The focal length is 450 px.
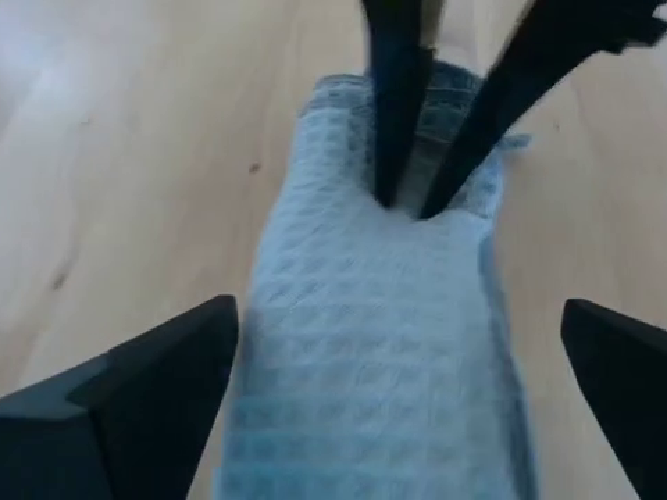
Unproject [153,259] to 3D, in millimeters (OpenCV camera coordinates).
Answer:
(-59, 3, 151)

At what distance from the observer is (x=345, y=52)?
0.216 meters

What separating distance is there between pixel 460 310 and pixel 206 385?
0.069 meters

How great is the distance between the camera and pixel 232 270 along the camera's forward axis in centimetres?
15.1

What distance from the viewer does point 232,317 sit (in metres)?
0.111

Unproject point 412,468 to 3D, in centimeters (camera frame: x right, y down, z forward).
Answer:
(1.8, 4.9, 10.0)

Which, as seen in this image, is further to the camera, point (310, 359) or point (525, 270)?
point (525, 270)

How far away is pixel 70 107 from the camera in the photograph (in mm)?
183

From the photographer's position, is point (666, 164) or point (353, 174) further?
point (666, 164)

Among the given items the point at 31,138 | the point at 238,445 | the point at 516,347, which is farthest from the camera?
the point at 31,138

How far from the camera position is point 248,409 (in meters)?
0.107

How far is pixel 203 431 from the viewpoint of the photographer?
9.9cm

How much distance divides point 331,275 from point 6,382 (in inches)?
3.74

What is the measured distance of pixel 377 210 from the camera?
0.141 m

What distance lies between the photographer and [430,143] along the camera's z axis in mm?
152

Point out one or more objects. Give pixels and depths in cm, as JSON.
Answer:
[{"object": "towel", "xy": [368, 347], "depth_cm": 11.3}]

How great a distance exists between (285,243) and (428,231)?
0.146 feet

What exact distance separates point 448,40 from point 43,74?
186mm
